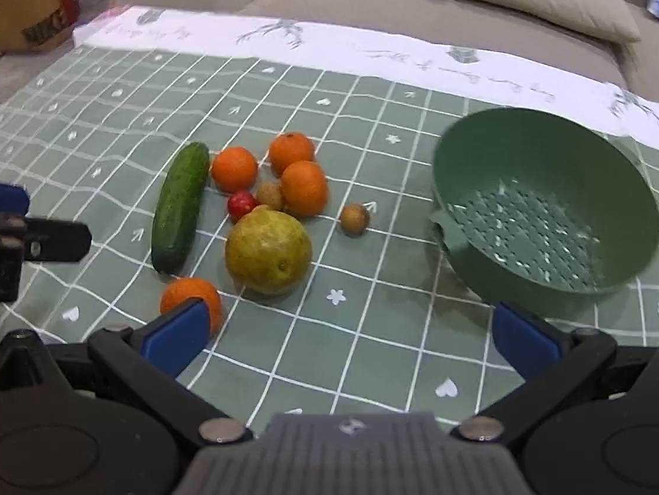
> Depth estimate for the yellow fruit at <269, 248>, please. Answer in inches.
11 inches
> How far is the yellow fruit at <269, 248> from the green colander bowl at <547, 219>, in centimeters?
26 centimeters
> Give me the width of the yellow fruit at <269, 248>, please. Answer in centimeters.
6 centimeters
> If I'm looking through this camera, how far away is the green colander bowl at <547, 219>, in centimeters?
39 centimeters
